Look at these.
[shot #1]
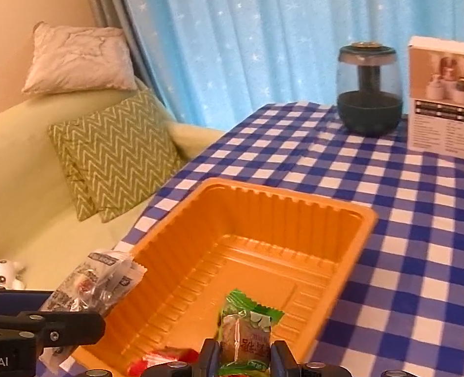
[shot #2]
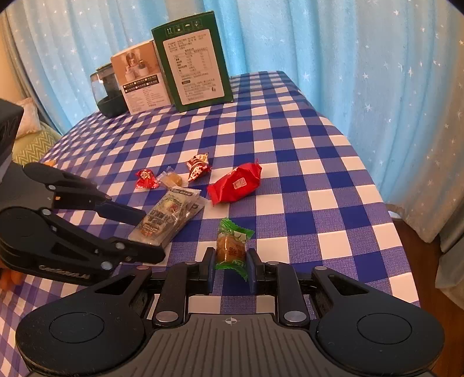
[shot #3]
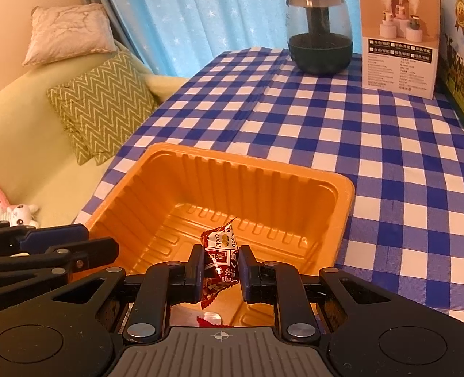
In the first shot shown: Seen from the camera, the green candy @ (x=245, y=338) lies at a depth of 13.2 centimeters.
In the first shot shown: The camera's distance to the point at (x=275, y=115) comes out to 81.4 centimeters.
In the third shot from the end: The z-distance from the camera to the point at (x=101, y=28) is 141.7 centimeters.
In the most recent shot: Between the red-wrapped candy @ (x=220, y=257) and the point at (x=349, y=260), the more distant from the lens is the point at (x=349, y=260).
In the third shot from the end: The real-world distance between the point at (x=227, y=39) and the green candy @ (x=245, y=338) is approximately 120.5 centimeters.
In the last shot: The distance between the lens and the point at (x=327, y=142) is 33.2 centimeters.
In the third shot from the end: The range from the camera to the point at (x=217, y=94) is 136.9 centimeters.
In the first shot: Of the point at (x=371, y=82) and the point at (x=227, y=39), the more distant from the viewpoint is the point at (x=227, y=39).
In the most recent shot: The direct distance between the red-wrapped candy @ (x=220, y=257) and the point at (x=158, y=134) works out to 33.9 centimeters.
